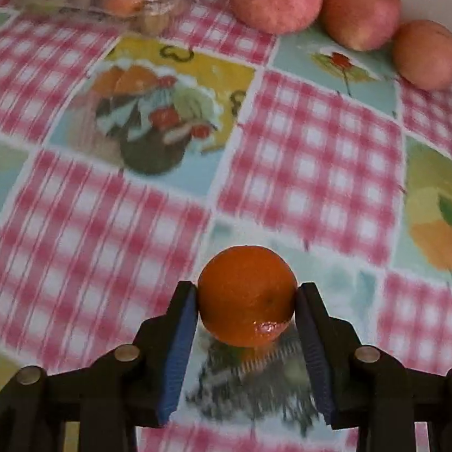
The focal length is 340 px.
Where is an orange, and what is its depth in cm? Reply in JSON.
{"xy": [246, 294], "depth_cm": 10.5}
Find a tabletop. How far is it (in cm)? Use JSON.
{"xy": [308, 168], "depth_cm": 22.3}
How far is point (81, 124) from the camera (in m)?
0.202
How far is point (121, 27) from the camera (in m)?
0.240
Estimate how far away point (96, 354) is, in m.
0.160
